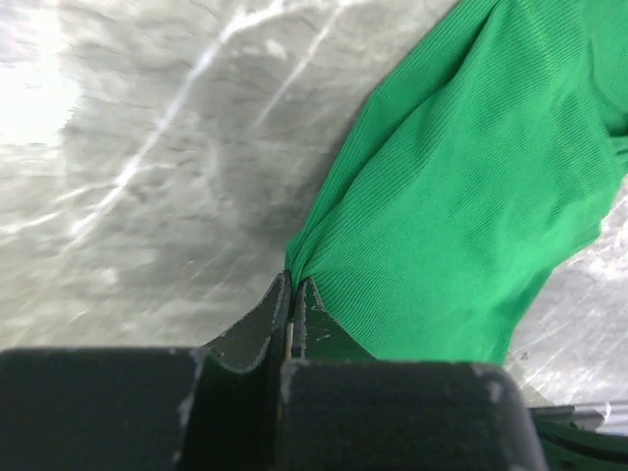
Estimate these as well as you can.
the spot at pixel <178, 367> depth (from camera) (cm): 3.3
the spot at pixel <622, 267> depth from viewpoint (cm): 34.4
distance camera to the spot at pixel <412, 314> (cm): 23.5
the spot at pixel <584, 124> camera distance (cm): 22.3
nearer the camera, the spot at pixel <44, 86> or the spot at pixel <413, 24>: spot at pixel <44, 86>
the spot at pixel <622, 267>–the spot at pixel <178, 367> distance (cm): 42.7
the spot at pixel <521, 63> camera depth (cm): 18.7
